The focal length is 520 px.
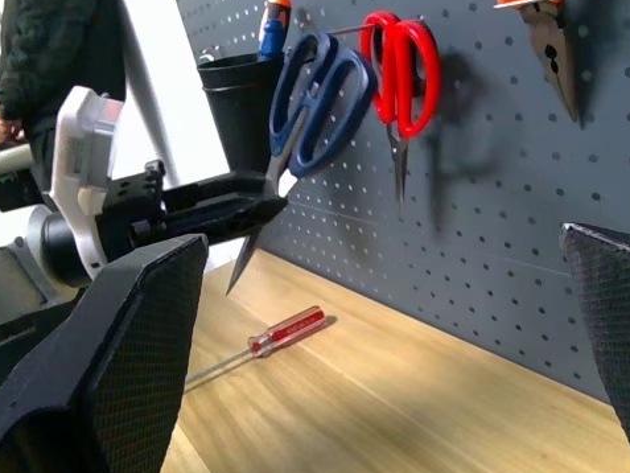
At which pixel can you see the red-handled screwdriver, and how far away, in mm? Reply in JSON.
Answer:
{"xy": [270, 332], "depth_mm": 574}

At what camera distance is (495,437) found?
368 millimetres

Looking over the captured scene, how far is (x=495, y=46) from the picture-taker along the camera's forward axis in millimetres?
326

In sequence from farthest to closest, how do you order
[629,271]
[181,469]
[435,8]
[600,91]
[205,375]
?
[205,375] → [181,469] → [435,8] → [600,91] → [629,271]

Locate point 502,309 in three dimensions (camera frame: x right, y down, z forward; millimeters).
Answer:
(155, 60, 423)

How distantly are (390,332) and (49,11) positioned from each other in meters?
1.112

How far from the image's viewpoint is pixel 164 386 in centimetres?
8.0

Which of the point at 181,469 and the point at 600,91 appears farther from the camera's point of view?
the point at 181,469

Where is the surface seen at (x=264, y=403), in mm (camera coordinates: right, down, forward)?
(-46, 153, 485)

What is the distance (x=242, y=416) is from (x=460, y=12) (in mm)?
380

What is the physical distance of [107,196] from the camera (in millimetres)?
301

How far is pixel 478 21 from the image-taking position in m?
0.330

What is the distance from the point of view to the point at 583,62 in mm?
278

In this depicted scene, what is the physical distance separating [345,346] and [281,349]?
0.242ft

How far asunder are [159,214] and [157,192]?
0.044ft

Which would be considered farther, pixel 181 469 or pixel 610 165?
pixel 181 469

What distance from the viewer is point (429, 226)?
1.524 feet

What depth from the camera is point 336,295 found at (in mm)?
631
